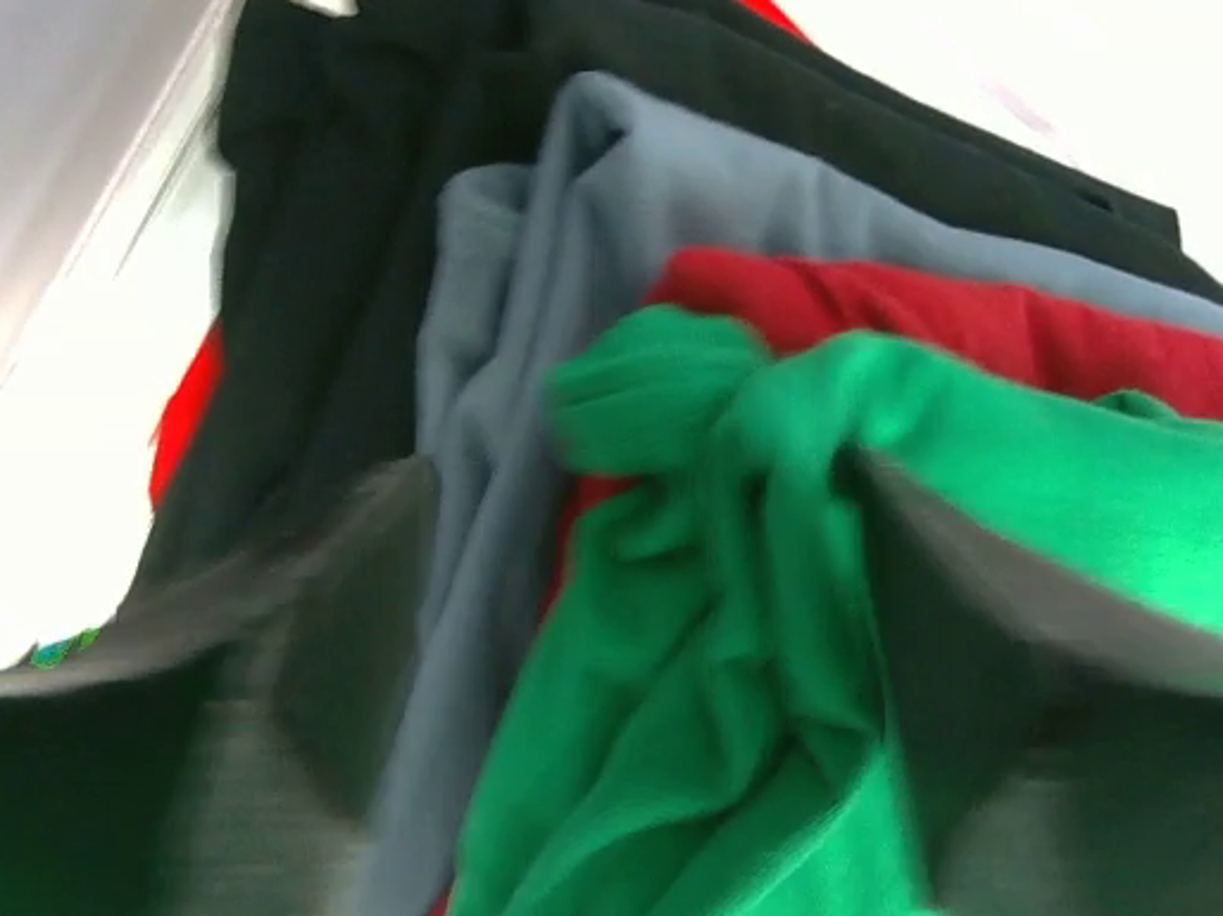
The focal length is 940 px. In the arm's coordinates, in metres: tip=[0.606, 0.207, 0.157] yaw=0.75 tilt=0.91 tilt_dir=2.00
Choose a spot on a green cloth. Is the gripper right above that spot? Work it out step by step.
Green cloth: at (693, 767)
Going straight down, the gripper lands at: (635, 476)
Error right in the image: about 0.002 m
Error up in the image: about -0.040 m
Image right, in the arm's axes = (cos(yaw), sin(yaw)) = (cos(0.75), sin(0.75)) = (0.732, 0.682)
Image up, in the arm's axes = (-sin(yaw), cos(yaw)) = (-0.682, 0.732)
Move = error right * image right + error up * image up = 0.002 * (0.732, 0.682) + (-0.040) * (-0.682, 0.732) = (0.029, -0.028) m
Target = tip + move = (0.606, 0.207) + (0.029, -0.028) = (0.635, 0.179) m
Length of the move = sqrt(0.029^2 + (-0.028)^2) = 0.040 m
Lined up (within 0.02 m)? 0.040 >= 0.02, so no
